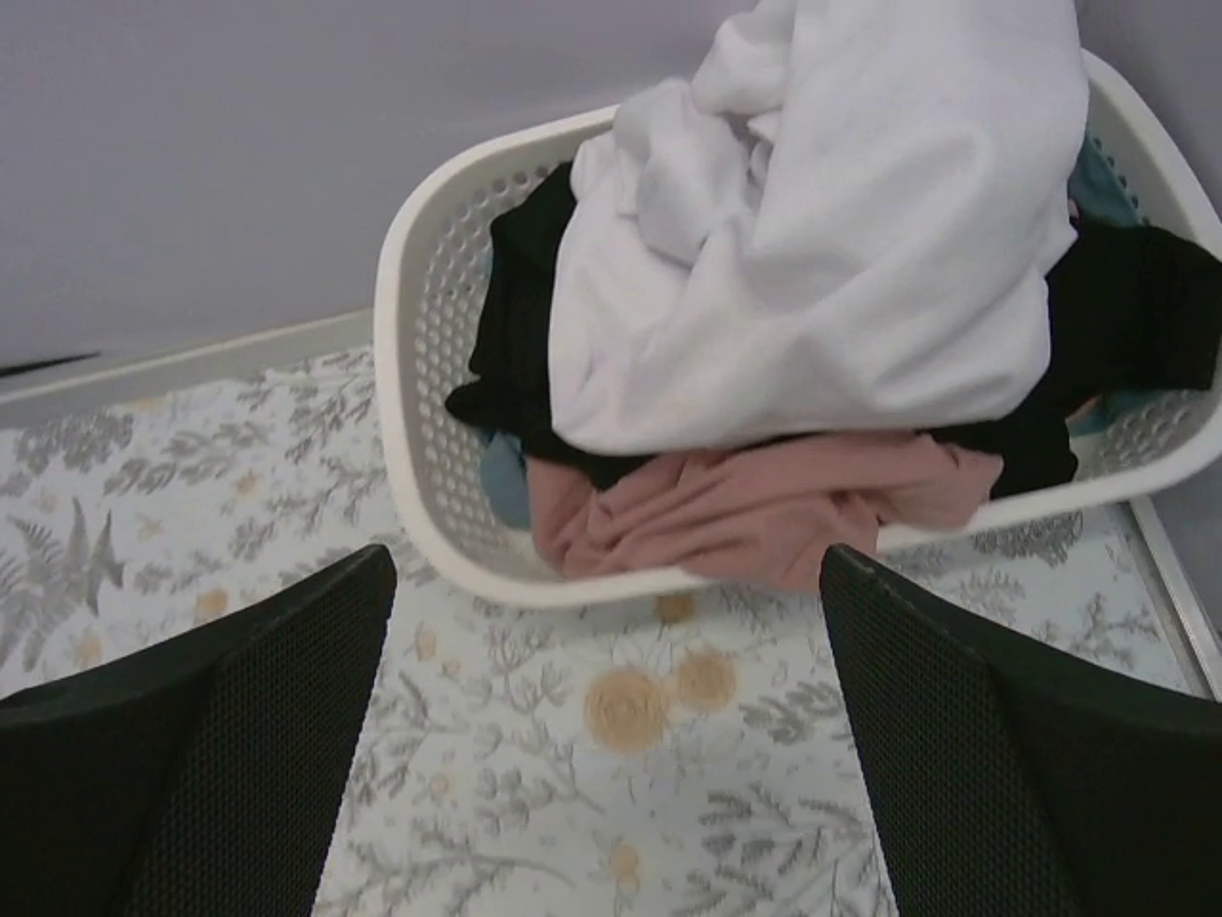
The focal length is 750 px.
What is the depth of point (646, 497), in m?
0.297
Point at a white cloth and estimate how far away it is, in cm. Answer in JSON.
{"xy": [816, 234], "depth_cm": 22.2}
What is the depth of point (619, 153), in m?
0.312
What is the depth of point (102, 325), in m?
0.475
